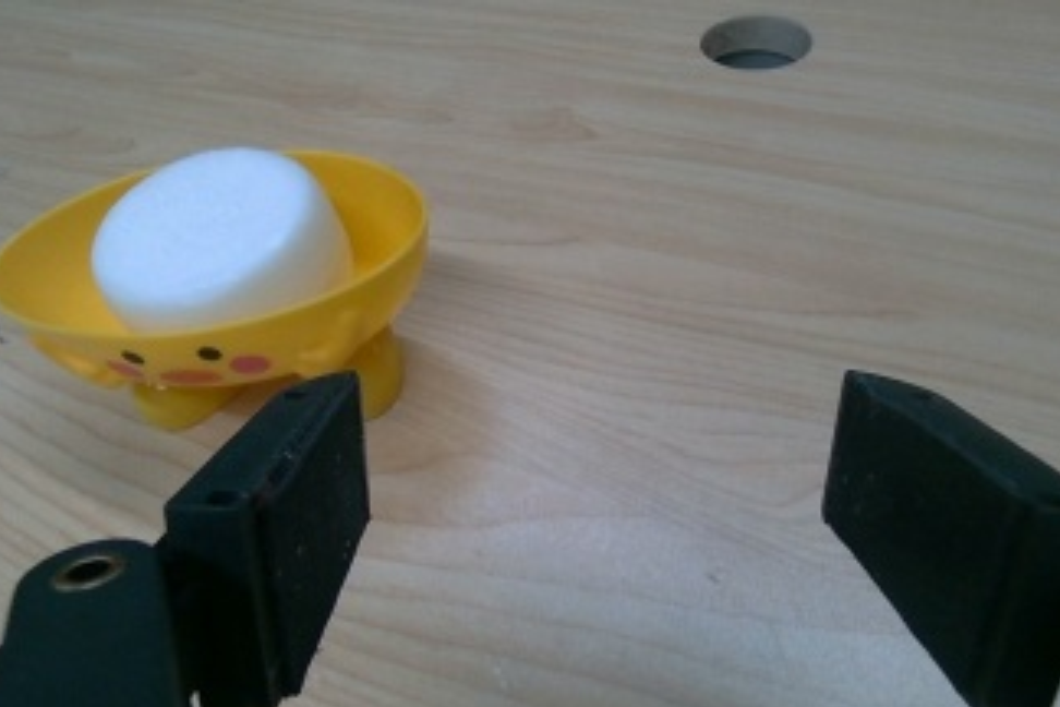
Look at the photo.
How wide is the white round block at [217, 237] where the fingers would close on it? Reply in plain English. Close to 0.063 m.
Quick check: how far is the yellow duck-faced bowl at [60, 309] from the white round block at [217, 237]? Reply in plain English. ~0.064 m
Give me the range from the camera to the yellow duck-faced bowl at [60, 309]. Reply in plain English. Depth: 0.206 m.
